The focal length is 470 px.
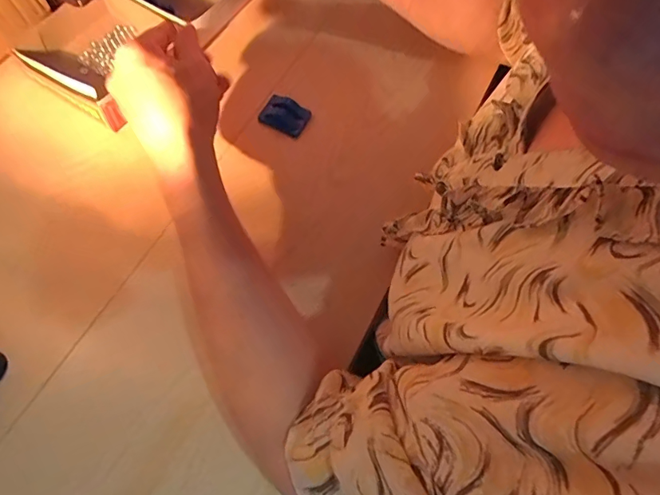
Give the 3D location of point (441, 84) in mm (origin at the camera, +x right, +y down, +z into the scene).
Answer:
(122, -178, 509)

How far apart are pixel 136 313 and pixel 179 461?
118 millimetres

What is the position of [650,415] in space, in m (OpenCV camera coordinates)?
(0.084, 0.044, 0.122)

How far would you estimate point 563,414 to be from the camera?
14.0 centimetres

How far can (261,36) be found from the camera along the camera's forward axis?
20.13 inches

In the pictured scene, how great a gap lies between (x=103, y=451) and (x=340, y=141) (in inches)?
13.18

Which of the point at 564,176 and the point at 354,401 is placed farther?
the point at 354,401

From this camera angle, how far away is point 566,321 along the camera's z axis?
0.536 ft

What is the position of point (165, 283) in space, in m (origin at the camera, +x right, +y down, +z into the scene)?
(-0.136, 0.029, 0.386)

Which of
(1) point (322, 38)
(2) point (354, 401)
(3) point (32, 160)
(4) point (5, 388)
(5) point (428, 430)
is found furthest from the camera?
(1) point (322, 38)

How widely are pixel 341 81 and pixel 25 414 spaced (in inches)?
16.30

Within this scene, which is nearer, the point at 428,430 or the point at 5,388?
the point at 428,430

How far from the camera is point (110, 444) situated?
1.103 feet

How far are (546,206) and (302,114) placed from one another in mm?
310

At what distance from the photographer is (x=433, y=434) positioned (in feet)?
0.57

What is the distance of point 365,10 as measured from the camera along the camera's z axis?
0.54m

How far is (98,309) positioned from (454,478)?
0.31m

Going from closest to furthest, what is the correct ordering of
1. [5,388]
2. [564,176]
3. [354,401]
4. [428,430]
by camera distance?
[428,430] → [564,176] → [354,401] → [5,388]

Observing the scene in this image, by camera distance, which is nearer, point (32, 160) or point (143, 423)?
point (143, 423)

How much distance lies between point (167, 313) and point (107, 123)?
19.6 centimetres

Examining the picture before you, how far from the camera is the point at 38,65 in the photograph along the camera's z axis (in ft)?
1.34

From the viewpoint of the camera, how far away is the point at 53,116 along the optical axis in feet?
1.44

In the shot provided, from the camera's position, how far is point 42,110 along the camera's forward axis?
17.27 inches
